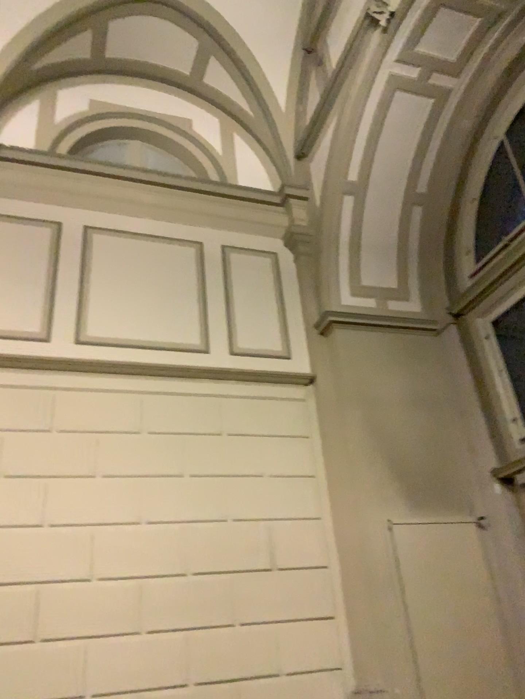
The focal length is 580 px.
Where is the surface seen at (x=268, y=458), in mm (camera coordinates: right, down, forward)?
(55, 951, 4773)

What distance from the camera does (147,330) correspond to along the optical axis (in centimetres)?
498

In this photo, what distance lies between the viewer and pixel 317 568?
4445 millimetres

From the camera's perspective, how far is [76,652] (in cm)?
369

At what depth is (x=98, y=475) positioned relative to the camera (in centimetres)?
428

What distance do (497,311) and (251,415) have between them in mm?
2244

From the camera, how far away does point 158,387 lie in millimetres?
4789

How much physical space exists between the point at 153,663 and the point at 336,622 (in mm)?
1338

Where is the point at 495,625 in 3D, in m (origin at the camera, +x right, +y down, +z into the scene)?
(1.70, 2.06, 4.25)

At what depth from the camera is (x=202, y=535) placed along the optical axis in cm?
430

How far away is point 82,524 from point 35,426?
0.81 meters

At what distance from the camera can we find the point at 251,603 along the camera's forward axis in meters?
4.16

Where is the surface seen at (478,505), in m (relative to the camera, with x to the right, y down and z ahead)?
(1.74, 1.31, 4.70)

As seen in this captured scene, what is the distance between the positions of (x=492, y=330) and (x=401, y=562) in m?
2.08

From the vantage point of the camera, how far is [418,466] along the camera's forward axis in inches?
188

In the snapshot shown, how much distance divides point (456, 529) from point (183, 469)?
7.05 ft

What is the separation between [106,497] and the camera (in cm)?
423

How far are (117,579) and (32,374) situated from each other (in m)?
1.65
